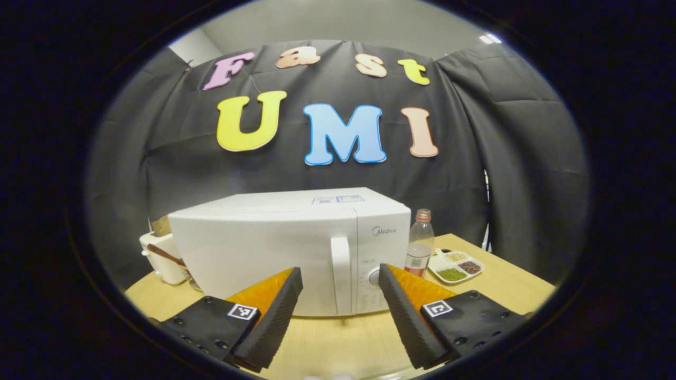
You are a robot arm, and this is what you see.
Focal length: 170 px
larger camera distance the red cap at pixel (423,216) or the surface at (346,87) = surface at (346,87)
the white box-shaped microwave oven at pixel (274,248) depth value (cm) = 20.4
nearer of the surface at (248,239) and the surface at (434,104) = surface at (248,239)
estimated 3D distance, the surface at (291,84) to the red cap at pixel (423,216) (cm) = 83.0
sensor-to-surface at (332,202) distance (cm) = 28.3
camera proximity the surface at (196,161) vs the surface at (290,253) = surface at (290,253)
